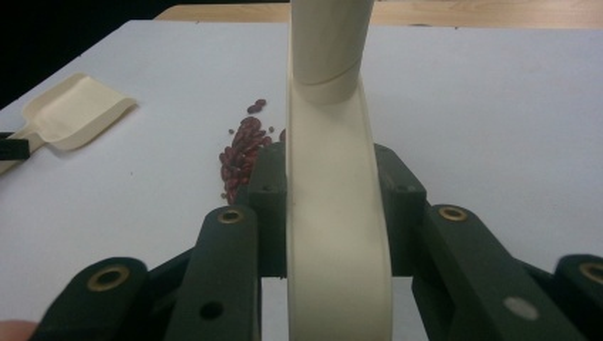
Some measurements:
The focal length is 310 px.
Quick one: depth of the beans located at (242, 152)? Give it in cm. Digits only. 27.9
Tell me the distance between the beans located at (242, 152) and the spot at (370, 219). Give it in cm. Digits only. 21.4
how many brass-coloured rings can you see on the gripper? There are four brass-coloured rings in view.
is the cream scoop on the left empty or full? It looks empty.
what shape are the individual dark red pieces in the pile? They're small rounded ovals, like kidney beans.
